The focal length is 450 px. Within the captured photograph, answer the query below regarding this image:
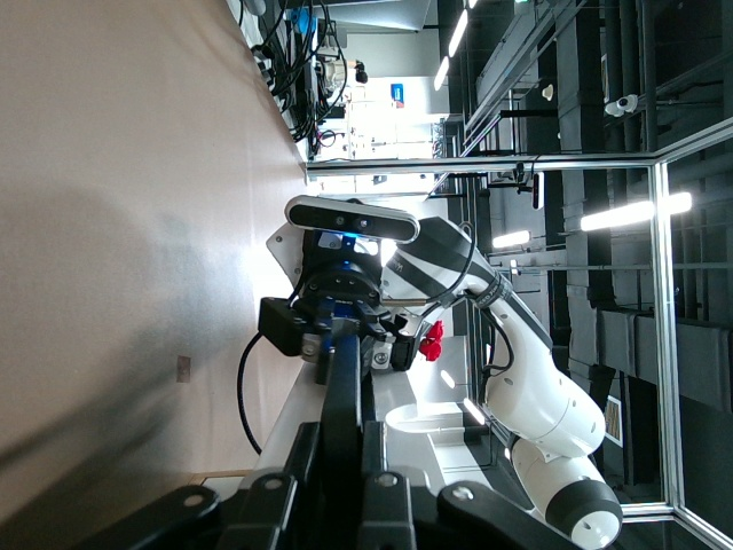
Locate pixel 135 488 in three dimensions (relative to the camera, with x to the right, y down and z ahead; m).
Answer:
(-0.163, 0.145, 0.306)

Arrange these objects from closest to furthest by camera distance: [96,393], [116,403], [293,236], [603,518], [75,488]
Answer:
[75,488] < [96,393] < [116,403] < [293,236] < [603,518]

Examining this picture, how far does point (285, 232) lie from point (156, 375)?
158mm

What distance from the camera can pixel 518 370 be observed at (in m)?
0.592

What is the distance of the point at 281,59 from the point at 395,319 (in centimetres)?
72.2

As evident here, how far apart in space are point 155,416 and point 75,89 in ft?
0.761

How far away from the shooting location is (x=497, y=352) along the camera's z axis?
0.620 m

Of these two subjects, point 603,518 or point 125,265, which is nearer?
point 125,265

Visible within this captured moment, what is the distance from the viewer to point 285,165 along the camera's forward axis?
41.01 inches

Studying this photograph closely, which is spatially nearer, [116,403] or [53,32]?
[53,32]

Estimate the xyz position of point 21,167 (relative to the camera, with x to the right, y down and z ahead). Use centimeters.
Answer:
(-17.1, -5.5, 21.6)

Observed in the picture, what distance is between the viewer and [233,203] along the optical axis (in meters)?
0.582

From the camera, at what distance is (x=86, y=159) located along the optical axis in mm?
268

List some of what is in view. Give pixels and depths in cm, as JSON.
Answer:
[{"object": "handle", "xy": [343, 390], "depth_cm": 17.2}]

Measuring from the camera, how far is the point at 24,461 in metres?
0.209

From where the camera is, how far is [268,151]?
839 millimetres

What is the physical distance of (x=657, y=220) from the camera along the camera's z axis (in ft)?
4.636

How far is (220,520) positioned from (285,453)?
0.069 metres
